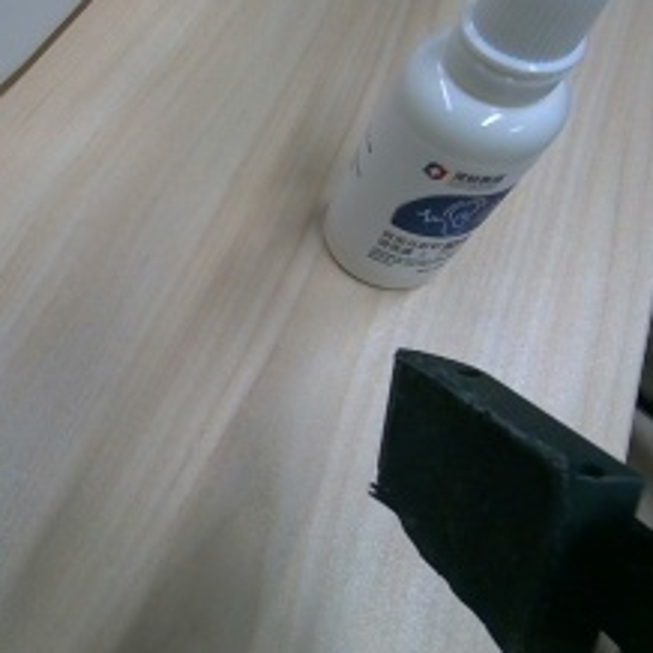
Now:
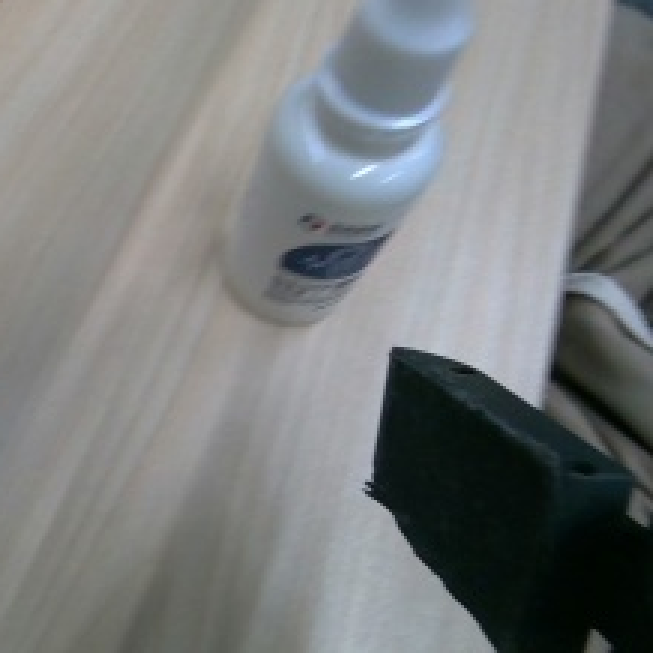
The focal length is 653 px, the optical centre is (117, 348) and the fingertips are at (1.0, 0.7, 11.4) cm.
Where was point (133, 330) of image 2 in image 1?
[235, 288]
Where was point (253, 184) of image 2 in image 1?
[369, 142]
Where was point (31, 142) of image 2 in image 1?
[137, 110]
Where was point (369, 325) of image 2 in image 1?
[466, 296]
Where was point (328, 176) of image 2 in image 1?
[459, 122]
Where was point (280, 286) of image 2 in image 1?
[388, 243]
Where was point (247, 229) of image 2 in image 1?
[358, 187]
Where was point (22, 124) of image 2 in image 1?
[129, 93]
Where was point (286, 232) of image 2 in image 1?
[405, 183]
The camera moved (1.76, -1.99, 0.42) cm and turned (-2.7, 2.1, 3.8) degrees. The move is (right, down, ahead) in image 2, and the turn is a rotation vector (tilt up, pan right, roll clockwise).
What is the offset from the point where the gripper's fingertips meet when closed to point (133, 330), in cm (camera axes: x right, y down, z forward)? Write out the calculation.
Match in image 1: (235, 288)
Lens distortion: small
Corrected for the turn = (235, 288) rotated by (2.7, -2.1, -3.8) degrees = (206, 250)
Disparity in y = 250 - 330 = -80 px
Pixels from centre = 250 - 348 = -98 px
Depth = (focal length × move down - pixels from centre × move ahead) / disparity = (653 × (-1.99) - (-98) × 0.42) / (-80) = (-1299.47 - (-41.16)) / (-80) = -1258.31 / (-80) = 15.7 cm
Right of the camera = (x - centre x) × depth / focal length = (133 - 117) × 15.7 / 653 = 0.4 cm
Down from the camera = (y - centre y) × depth / focal length = (330 - 348) × 15.7 / 653 = -0.4 cm
Offset = (right, down, depth) - fingertips = (0.4, -0.4, 15.7) - (1.0, 0.7, 11.4) = (-0.6, -1.1, 4.3) cm
Between the fingers? no
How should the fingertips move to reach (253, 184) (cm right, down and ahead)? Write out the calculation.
Match in image 1: (369, 142)
Lens distortion: small
Corrected for the turn = (369, 142) rotated by (2.7, -2.1, -3.8) degrees = (331, 95)
Disparity in y = 95 - 184 = -89 px
Pixels from centre = 95 - 348 = -253 px
Depth = (focal length × move down - pixels from centre × move ahead) / disparity = (653 × (-1.99) - (-253) × 0.42) / (-89) = (-1299.47 - (-106.26)) / (-89) = -1193.21 / (-89) = 13.4 cm
Right of the camera = (x - centre x) × depth / focal length = (253 - 117) × 13.4 / 653 = 2.8 cm
Down from the camera = (y - centre y) × depth / focal length = (184 - 348) × 13.4 / 653 = -3.4 cm
Offset = (right, down, depth) - fingertips = (2.8, -3.4, 13.4) - (1.0, 0.7, 11.4) = (1.8, -4.1, 2.0) cm
Between the fingers? no
